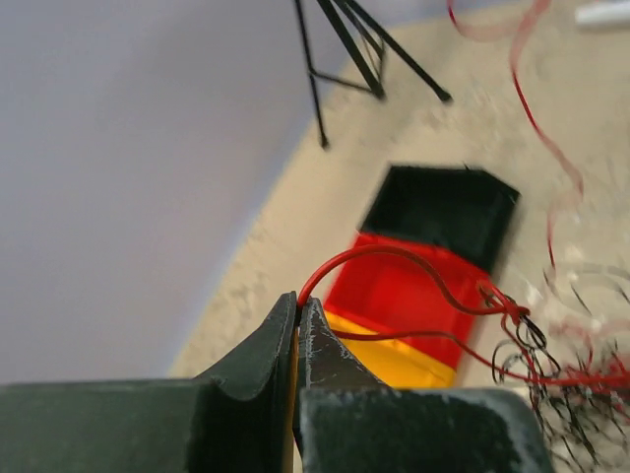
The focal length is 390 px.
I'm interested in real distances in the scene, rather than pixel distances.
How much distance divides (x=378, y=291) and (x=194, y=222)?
1.360 ft

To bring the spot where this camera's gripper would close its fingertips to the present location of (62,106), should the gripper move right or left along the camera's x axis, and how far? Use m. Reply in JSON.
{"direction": "left", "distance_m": 0.401}

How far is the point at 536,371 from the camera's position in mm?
415

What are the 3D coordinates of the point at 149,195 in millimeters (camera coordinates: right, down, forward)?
(-320, -82, 709)

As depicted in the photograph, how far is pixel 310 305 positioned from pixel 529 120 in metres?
0.582

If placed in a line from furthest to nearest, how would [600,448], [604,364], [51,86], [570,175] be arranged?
[51,86] → [570,175] → [604,364] → [600,448]

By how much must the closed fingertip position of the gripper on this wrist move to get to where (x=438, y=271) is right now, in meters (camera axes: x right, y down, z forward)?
(0.162, 0.017, 0.354)

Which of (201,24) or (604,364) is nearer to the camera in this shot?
(604,364)

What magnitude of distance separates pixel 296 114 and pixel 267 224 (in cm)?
28.7

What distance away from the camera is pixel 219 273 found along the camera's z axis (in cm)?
81.3

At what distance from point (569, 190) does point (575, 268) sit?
0.110m

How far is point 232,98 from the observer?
2.594 feet

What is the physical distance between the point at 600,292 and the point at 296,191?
54.9 centimetres

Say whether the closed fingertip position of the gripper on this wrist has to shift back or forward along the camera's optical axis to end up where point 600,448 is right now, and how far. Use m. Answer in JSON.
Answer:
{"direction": "forward", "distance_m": 0.211}

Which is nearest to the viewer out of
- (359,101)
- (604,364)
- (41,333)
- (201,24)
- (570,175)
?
(604,364)

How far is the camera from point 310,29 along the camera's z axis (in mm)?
891

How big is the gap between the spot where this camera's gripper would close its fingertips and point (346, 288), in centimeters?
39.6

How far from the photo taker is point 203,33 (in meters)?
0.728

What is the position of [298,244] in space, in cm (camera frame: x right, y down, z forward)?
(-4.2, 1.0, 72.0)

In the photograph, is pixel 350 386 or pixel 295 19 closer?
pixel 350 386

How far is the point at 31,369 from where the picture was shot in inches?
24.68

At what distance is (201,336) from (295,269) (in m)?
0.239

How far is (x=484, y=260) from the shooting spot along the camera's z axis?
18.36 inches

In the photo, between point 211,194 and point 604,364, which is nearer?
point 604,364

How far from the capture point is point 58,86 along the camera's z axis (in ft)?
1.939

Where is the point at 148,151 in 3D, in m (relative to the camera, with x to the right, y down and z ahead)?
(-0.316, -0.161, 0.696)

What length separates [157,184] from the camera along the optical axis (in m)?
0.716
